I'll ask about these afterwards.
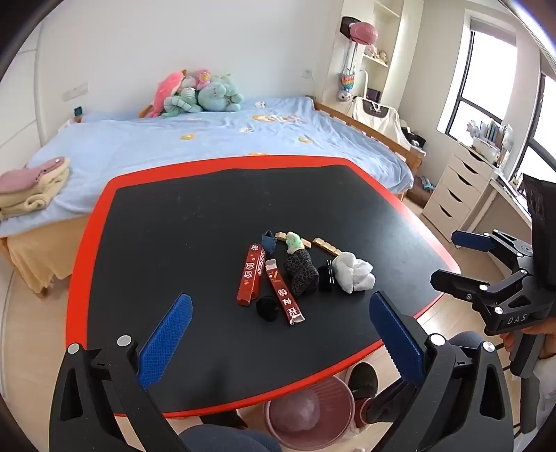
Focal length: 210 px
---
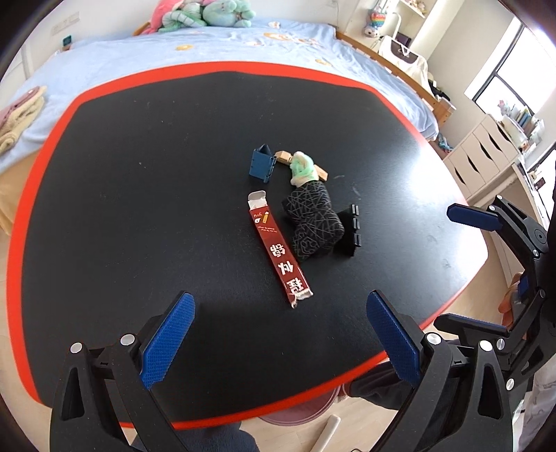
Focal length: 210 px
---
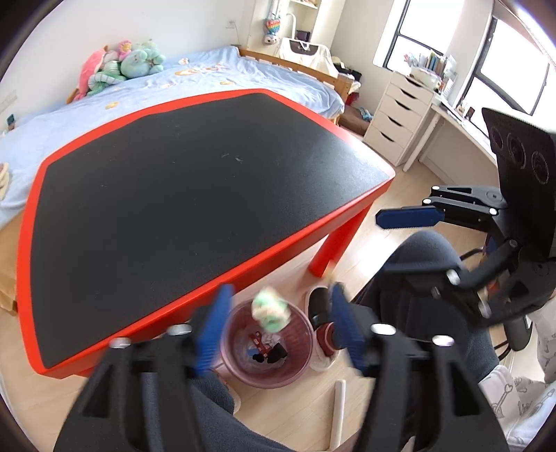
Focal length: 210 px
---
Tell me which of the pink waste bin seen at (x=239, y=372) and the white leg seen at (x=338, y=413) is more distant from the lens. the white leg
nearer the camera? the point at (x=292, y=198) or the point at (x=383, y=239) the point at (x=292, y=198)
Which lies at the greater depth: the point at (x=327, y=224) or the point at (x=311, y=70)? the point at (x=311, y=70)
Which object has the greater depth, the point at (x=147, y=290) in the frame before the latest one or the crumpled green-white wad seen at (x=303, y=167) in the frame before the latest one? the crumpled green-white wad seen at (x=303, y=167) in the frame before the latest one
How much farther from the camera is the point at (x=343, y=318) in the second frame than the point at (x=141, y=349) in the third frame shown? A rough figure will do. 9 cm
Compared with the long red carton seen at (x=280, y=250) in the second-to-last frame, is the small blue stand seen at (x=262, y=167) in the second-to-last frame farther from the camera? yep
